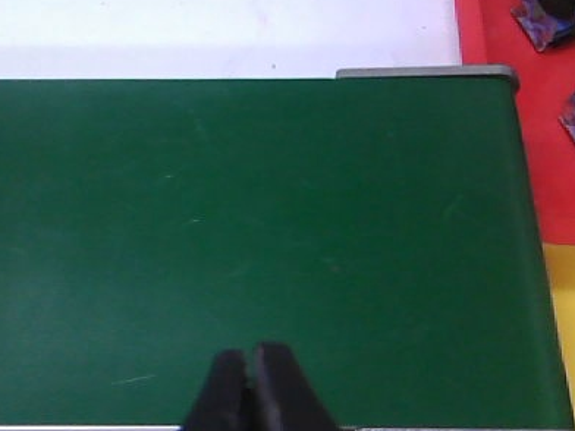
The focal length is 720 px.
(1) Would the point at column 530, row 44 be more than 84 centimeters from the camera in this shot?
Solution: No.
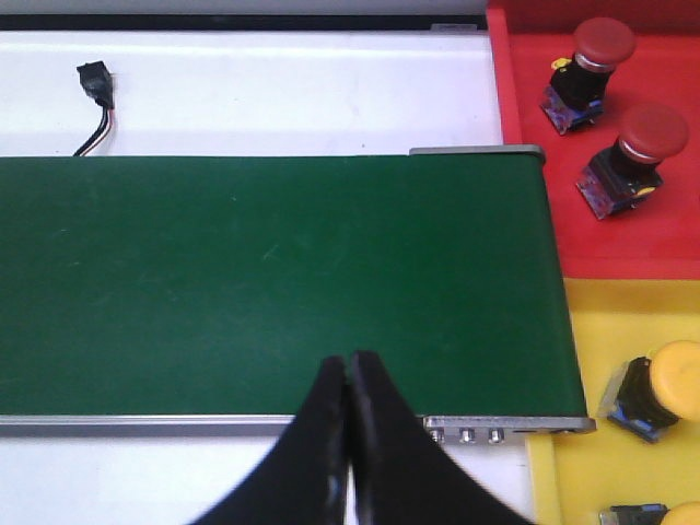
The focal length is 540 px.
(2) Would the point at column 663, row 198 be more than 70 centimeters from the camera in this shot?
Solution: No.
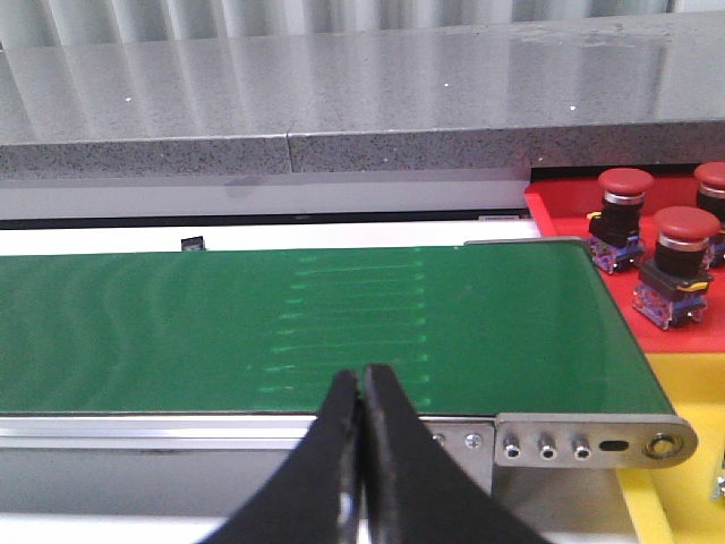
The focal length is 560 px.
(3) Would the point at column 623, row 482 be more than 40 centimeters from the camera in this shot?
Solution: No.
